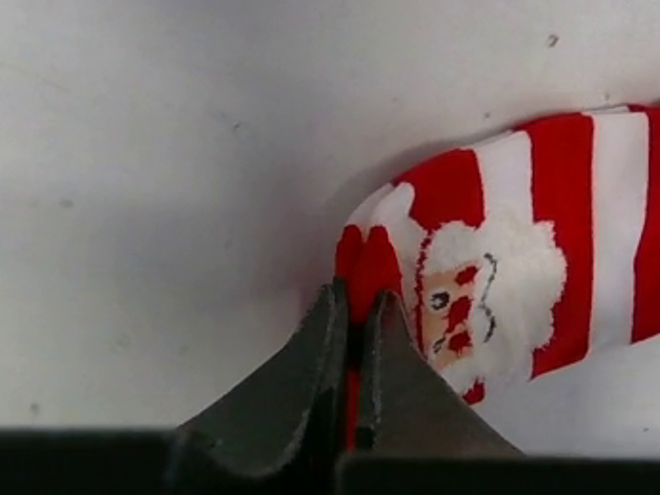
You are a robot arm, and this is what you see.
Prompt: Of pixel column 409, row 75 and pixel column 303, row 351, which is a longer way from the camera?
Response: pixel column 409, row 75

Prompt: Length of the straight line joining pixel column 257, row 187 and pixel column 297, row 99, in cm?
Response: 2.1 cm

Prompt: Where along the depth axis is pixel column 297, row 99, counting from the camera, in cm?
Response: 15.4 cm

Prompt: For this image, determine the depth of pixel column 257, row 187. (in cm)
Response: 16.1 cm

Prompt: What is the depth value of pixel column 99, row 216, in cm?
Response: 15.2 cm

